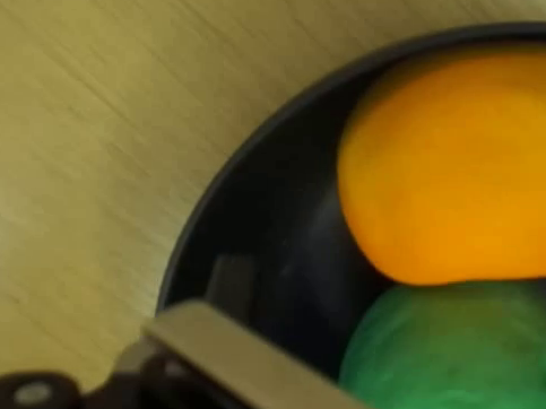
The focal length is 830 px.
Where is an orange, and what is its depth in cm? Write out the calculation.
Position in the image: (494, 162)
Opposite edges: (486, 45), (501, 279)
Size in the image = sqrt((501 - 486)^2 + (279 - 45)^2) = 234 px
Real size: about 6.0 cm
Distance from the camera = focal length * real size / size in the image = 830 * 6.0 / 234 = 21.3 cm
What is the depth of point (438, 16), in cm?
24.3
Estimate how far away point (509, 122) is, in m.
0.197
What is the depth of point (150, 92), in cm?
25.0
